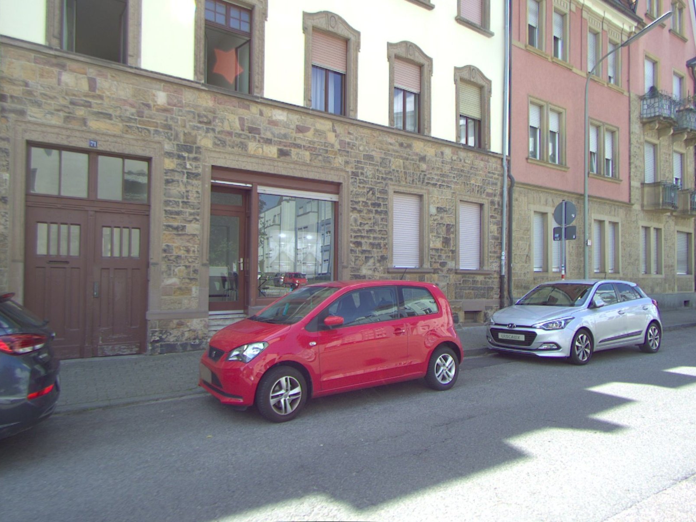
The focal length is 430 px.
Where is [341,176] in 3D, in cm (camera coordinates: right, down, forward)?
(-16, -184, 971)

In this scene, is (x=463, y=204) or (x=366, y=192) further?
(x=463, y=204)

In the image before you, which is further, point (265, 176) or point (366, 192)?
point (366, 192)

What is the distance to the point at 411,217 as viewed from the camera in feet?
36.5

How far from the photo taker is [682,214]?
19949 millimetres

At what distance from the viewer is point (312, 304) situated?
4.95 metres

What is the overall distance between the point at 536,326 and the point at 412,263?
13.1 feet

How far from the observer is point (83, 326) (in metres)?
7.02

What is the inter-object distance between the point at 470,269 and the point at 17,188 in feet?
33.4

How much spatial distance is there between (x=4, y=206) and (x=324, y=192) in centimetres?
583

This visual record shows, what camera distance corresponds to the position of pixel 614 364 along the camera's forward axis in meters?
7.42

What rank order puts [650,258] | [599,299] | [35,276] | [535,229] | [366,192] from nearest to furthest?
[35,276] → [599,299] → [366,192] → [535,229] → [650,258]

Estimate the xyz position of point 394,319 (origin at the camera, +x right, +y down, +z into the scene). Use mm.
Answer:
(579, 711, 5432)

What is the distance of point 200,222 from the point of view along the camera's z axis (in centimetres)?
793

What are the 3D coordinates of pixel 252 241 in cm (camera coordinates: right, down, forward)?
(-196, -38, 864)

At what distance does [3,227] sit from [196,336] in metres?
3.42

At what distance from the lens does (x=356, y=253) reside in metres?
9.89

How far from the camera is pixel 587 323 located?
7805 mm

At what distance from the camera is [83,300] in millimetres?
6986

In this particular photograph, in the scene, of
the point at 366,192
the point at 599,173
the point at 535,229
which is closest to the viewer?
the point at 366,192

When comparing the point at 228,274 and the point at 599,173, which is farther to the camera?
the point at 599,173

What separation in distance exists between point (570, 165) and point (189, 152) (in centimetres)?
1299

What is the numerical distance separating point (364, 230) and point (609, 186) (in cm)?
1173
